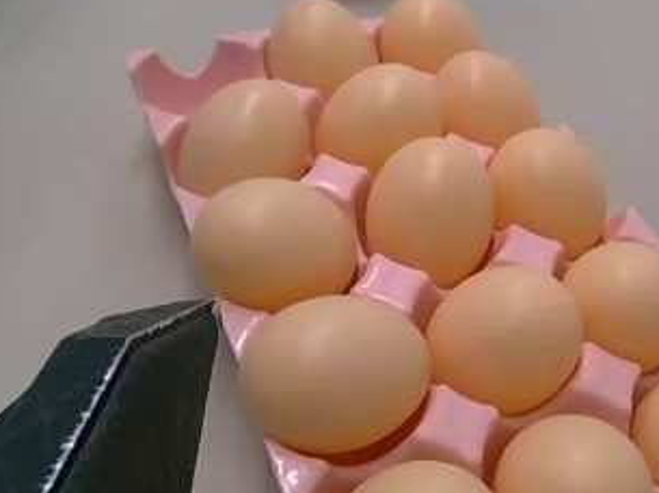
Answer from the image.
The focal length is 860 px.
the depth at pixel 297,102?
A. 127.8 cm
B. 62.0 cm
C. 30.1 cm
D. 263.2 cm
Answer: C
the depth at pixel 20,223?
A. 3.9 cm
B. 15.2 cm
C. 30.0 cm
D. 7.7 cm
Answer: C
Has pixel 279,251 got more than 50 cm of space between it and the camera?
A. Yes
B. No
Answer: B
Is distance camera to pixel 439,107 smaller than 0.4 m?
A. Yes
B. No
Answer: A
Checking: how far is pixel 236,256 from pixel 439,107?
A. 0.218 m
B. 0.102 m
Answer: B
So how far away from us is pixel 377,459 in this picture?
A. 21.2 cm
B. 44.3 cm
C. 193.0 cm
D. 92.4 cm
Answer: A
